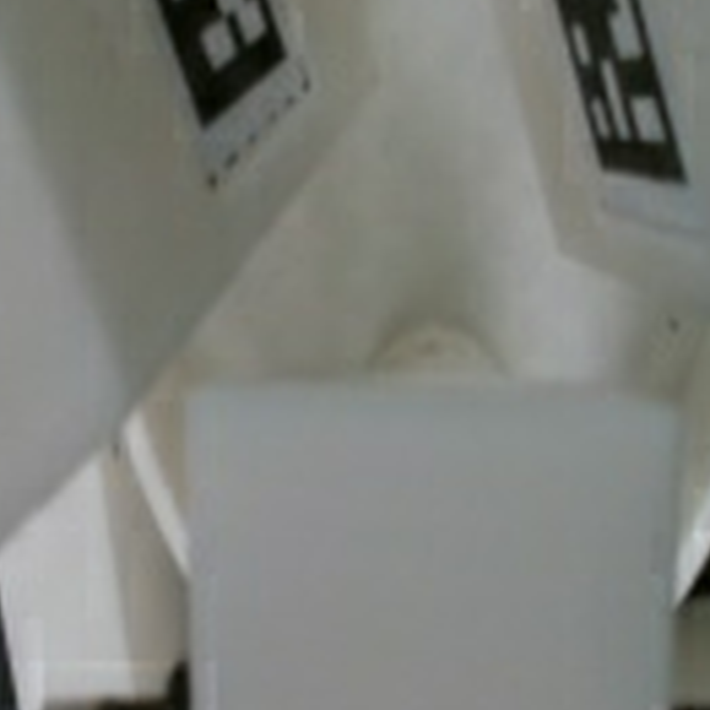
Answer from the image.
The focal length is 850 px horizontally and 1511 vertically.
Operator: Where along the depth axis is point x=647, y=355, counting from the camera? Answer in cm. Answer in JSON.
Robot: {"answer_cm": 14.1}
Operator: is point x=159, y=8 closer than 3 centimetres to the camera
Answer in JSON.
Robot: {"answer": false}
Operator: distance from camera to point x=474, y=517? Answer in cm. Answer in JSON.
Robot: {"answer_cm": 6.1}
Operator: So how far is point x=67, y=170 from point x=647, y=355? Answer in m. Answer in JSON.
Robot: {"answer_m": 0.104}
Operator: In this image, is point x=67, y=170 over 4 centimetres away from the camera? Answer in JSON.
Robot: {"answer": true}
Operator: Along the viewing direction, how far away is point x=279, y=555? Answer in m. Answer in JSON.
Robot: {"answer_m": 0.062}
